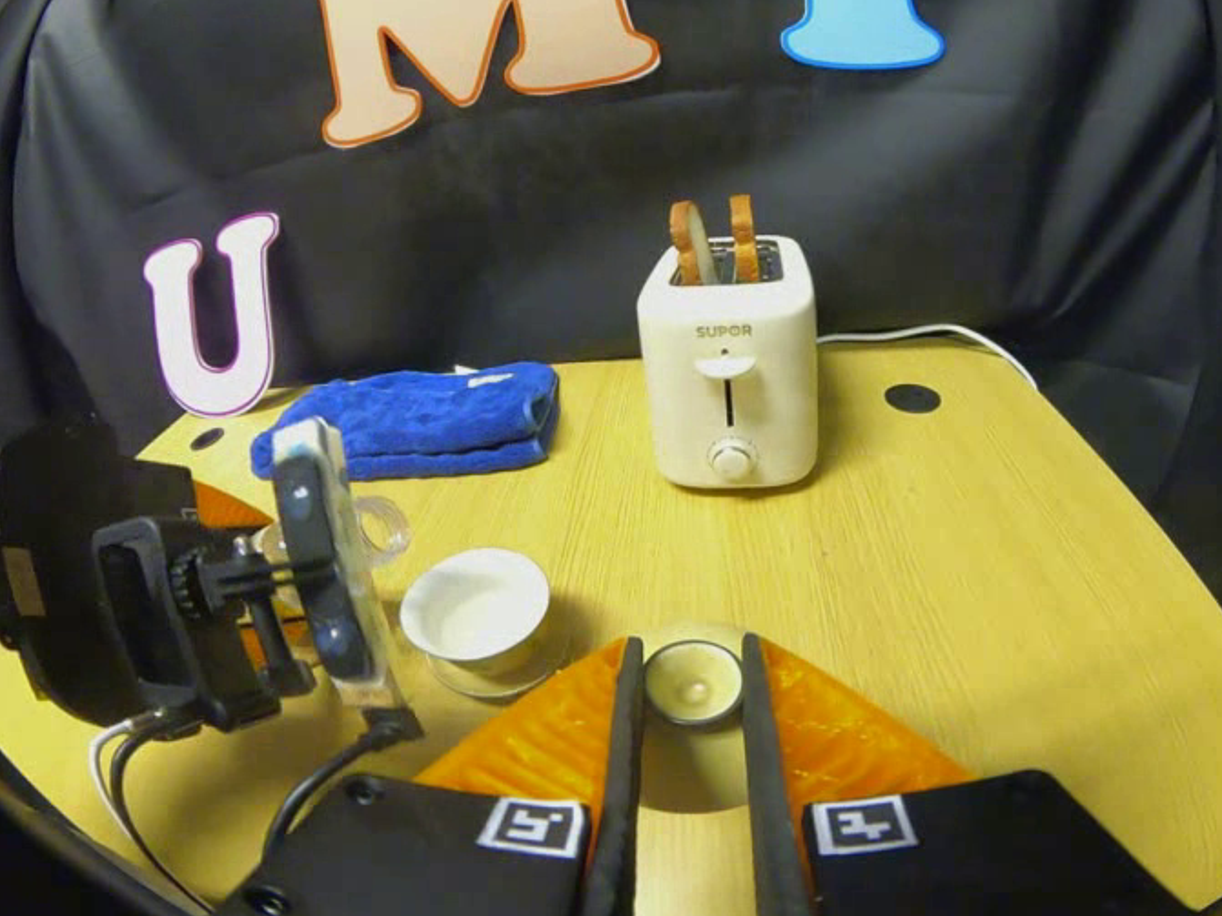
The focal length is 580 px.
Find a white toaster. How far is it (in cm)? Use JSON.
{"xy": [729, 330], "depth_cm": 37.3}
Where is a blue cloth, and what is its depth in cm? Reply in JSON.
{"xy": [428, 425], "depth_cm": 52.3}
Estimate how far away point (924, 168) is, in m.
0.518
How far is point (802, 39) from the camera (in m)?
0.472
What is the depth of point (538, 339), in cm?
68.7
